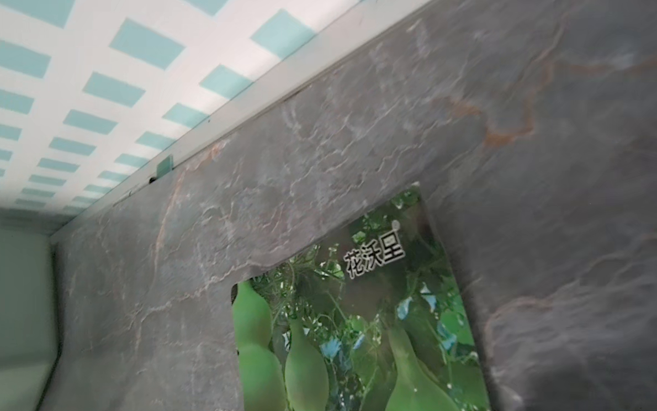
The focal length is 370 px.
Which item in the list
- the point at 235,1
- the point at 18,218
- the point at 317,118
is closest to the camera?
the point at 317,118

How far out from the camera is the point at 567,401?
0.271 ft

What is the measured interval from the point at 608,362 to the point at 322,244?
0.098 meters

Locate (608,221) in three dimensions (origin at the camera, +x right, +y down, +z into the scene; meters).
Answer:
(0.066, 0.004, 0.083)

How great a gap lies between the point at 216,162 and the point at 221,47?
61 millimetres

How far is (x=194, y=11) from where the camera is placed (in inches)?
7.91

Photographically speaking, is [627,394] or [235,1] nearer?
[627,394]

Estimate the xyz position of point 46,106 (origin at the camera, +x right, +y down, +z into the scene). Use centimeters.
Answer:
(-20.2, -6.5, 28.8)

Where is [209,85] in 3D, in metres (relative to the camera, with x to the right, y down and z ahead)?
(-0.078, -0.073, 0.261)

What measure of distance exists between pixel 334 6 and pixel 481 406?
0.179m

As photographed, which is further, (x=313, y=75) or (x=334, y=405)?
(x=313, y=75)

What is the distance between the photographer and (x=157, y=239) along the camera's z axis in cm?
28.1

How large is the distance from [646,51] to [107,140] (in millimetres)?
367

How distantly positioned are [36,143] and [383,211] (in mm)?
352

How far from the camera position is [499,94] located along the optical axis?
0.106 m

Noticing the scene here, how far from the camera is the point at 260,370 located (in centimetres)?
16.9

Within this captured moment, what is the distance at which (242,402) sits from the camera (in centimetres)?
18.0

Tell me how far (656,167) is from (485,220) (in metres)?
0.039

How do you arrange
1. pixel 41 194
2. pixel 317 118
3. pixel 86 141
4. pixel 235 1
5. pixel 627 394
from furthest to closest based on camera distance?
pixel 41 194 → pixel 86 141 → pixel 235 1 → pixel 317 118 → pixel 627 394

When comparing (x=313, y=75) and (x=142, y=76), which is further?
(x=142, y=76)

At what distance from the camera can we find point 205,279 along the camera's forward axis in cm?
22.2

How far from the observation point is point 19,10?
0.665ft

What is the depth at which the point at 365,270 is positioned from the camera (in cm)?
13.0
